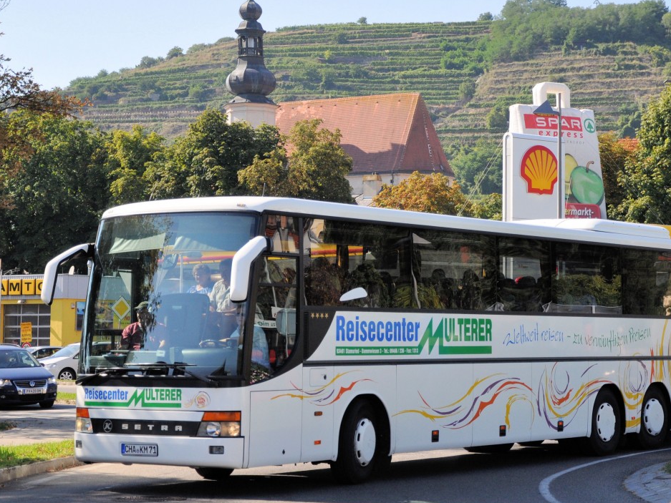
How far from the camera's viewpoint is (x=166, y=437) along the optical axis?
12281 mm

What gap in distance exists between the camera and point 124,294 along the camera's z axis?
12.8 meters

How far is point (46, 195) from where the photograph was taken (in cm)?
7080

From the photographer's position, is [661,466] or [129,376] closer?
[129,376]

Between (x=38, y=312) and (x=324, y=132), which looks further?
(x=324, y=132)

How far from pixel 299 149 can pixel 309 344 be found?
193ft

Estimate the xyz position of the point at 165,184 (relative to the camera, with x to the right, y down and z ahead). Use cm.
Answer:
(-960, -375, 6824)

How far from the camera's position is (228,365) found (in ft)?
39.9

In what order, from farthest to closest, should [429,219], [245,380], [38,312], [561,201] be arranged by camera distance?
[38,312]
[561,201]
[429,219]
[245,380]

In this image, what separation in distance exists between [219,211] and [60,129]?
63.7 meters

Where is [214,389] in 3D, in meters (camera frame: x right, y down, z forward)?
(-1.21, 1.39, 12.15)

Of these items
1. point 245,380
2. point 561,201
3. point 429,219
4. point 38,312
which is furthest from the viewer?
point 38,312

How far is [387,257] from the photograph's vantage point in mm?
14139

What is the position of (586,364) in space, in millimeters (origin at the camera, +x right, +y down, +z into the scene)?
(3641, 1644, 17458)

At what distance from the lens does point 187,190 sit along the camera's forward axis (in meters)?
67.3

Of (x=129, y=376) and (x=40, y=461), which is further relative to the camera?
(x=40, y=461)

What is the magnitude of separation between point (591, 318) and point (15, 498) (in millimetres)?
8791

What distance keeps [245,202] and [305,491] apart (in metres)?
3.21

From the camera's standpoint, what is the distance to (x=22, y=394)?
2943 cm

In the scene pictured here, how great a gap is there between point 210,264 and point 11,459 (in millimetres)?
5199

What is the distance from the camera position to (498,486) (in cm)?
1393

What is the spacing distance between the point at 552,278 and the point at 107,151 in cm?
6168

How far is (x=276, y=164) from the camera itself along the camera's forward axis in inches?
2562
